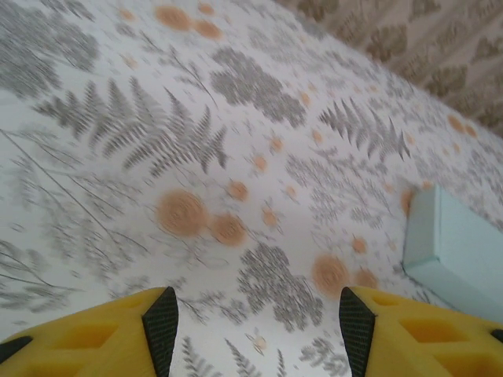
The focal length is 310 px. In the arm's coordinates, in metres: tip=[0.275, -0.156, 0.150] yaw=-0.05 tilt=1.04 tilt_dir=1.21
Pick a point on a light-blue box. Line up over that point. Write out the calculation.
Light-blue box: at (453, 251)
Going straight down, the gripper lands at: (164, 334)
Error right in the image ≈ 0.268 m
Error up in the image ≈ 0.079 m
Image right, in the arm's axes = (cos(yaw), sin(yaw)) = (cos(-0.05), sin(-0.05)) = (0.999, -0.050)
Image up, in the arm's axes = (-sin(yaw), cos(yaw)) = (0.050, 0.999)
Move = error right × image right + error up × image up = 0.268 × (0.999, -0.050) + 0.079 × (0.050, 0.999) = (0.272, 0.066) m
New position = tip + move = (0.275, -0.156) + (0.272, 0.066) = (0.547, -0.090) m
Length of the move = √(0.272² + 0.066²) = 0.280 m
Already lined up (within 0.02 m)? 0.280 ≥ 0.02, so no
